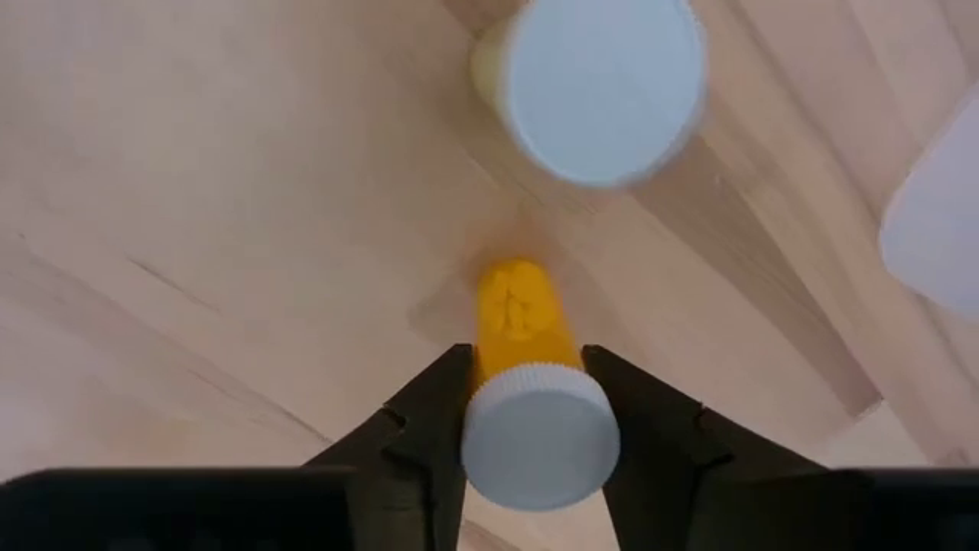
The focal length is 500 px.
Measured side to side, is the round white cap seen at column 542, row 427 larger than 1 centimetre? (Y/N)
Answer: Y
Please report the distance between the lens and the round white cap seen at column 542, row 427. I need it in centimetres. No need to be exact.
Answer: around 7 centimetres
